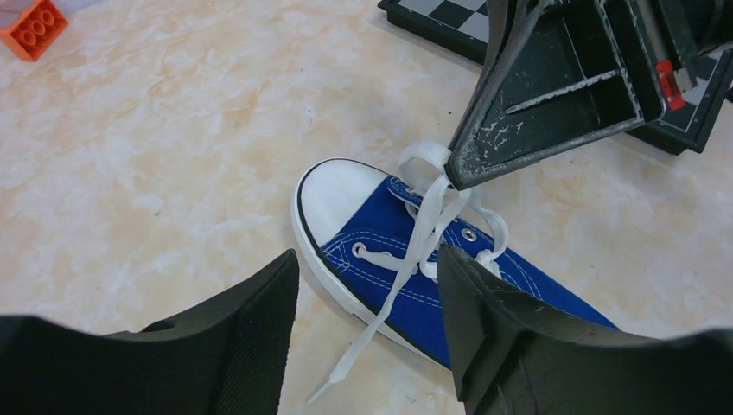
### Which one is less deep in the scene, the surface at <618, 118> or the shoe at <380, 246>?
surface at <618, 118>

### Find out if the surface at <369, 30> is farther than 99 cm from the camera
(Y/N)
N

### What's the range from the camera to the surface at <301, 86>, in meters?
0.355

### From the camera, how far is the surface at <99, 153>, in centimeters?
31.7

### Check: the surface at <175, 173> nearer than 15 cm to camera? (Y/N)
N

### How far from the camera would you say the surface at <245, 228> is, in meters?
0.282

